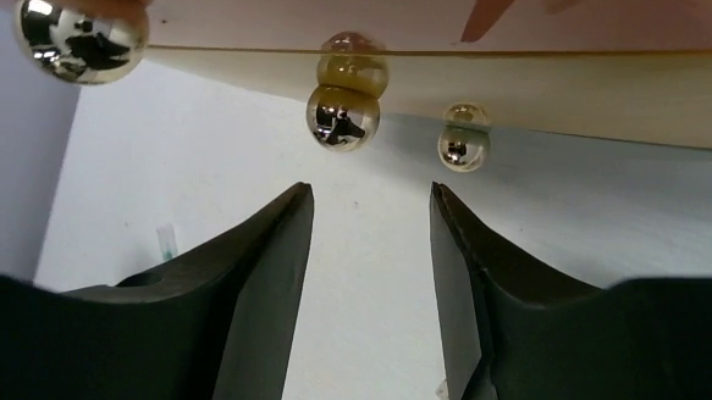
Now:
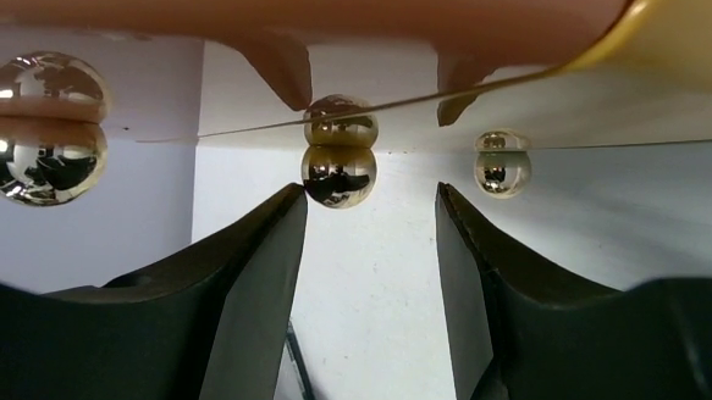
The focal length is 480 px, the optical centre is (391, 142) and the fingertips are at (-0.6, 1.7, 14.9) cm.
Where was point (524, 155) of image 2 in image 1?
[486, 135]
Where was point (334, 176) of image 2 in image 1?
[339, 120]
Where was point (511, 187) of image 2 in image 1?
[469, 162]
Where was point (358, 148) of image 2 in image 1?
[368, 96]
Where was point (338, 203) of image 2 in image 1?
[337, 144]
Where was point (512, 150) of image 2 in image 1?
[477, 128]
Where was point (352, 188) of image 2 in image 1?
[353, 134]
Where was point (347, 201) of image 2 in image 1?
[345, 145]
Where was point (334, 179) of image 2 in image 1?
[338, 123]
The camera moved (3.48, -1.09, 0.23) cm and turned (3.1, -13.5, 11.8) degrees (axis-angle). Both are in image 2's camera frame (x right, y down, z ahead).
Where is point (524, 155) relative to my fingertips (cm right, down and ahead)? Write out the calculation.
Same point in image 1: (486, 135)
Lens distortion: small
With the camera's turn undone = (486, 135) rotated by (-3.1, 13.5, -11.8) degrees = (610, 128)
Disparity in x = 610 − 524 = 86 px
Pixels from centre = 610 − 391 = 219 px
Depth = (focal length × move right − pixels from centre × move ahead) / disparity = (480 × 3.48 − 219 × 0.23) / 86 = (1670.4 − 50.37) / 86 = 1620.03 / 86 = 18.8 cm
Right of the camera = (x − centre x) × depth / focal length = (524 − 391) × 18.8 / 480 = 5.2 cm
Down from the camera = (y − centre y) × depth / focal length = (155 − 142) × 18.8 / 480 = 0.5 cm
Offset = (right, down, depth) − fingertips = (5.2, 0.5, 18.8) − (-0.6, 1.7, 14.9) = (5.8, -1.2, 3.9) cm
Between the fingers? no
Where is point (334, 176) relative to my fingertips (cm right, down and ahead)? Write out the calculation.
Same point in image 1: (339, 120)
Lens distortion: small
With the camera's turn undone = (339, 120) rotated by (-3.1, 13.5, -11.8) degrees = (451, 145)
Disparity in x = 451 − 334 = 117 px
Pixels from centre = 451 − 391 = 60 px
Depth = (focal length × move right − pixels from centre × move ahead) / disparity = (480 × 3.48 − 60 × 0.23) / 117 = (1670.4 − 13.8) / 117 = 1656.6 / 117 = 14.2 cm
Right of the camera = (x − centre x) × depth / focal length = (334 − 391) × 14.2 / 480 = -1.7 cm
Down from the camera = (y − centre y) × depth / focal length = (176 − 142) × 14.2 / 480 = 1.0 cm
Offset = (right, down, depth) − fingertips = (-1.7, 1.0, 14.2) − (-0.6, 1.7, 14.9) = (-1.1, -0.7, -0.7) cm
Between the fingers? yes
